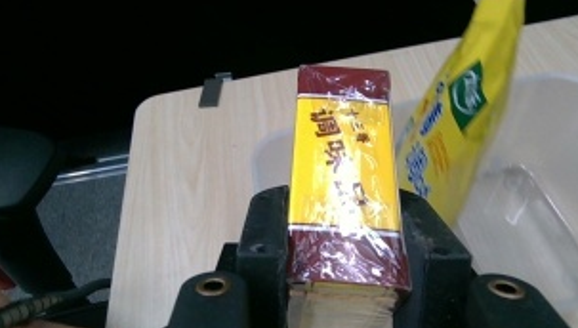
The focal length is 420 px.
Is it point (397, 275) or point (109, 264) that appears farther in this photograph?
point (109, 264)

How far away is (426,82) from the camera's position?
435 millimetres

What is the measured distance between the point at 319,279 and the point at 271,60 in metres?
0.980

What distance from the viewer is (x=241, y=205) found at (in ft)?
1.204

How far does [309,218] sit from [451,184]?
133mm

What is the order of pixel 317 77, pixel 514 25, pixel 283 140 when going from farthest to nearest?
pixel 283 140, pixel 514 25, pixel 317 77

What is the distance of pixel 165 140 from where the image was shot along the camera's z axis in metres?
0.430

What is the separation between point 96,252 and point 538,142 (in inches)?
43.42

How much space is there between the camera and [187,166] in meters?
0.404

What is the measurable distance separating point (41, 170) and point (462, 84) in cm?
33.7

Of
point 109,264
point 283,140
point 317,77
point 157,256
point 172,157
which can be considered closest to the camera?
point 317,77

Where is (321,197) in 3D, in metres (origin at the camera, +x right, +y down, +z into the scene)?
(0.007, 0.007, 0.084)

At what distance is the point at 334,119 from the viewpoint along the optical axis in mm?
94

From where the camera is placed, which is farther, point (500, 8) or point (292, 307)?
point (500, 8)

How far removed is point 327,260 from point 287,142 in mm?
220

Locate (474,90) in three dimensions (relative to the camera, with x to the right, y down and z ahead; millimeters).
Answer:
(82, -32, 184)

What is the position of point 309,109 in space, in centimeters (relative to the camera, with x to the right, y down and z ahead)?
(0.5, -1.2, 9.5)

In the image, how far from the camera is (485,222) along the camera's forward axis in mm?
324

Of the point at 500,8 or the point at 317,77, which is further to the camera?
the point at 500,8

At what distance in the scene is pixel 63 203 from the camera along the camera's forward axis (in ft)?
4.064

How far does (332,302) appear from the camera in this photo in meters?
0.079

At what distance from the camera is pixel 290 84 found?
0.461 m
